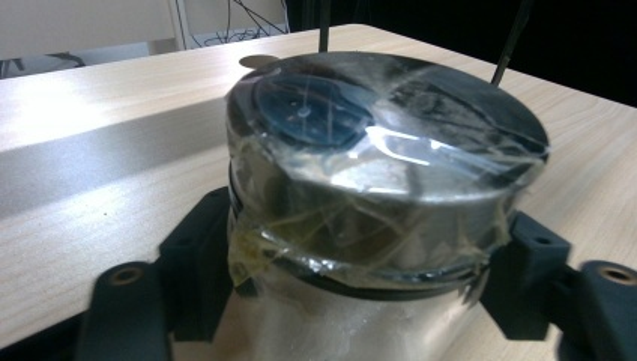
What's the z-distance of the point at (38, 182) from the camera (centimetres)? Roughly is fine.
25cm
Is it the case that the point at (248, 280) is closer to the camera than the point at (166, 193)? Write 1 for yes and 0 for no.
1
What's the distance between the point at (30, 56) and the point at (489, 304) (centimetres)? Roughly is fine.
163cm
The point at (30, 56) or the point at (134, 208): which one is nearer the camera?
The point at (134, 208)
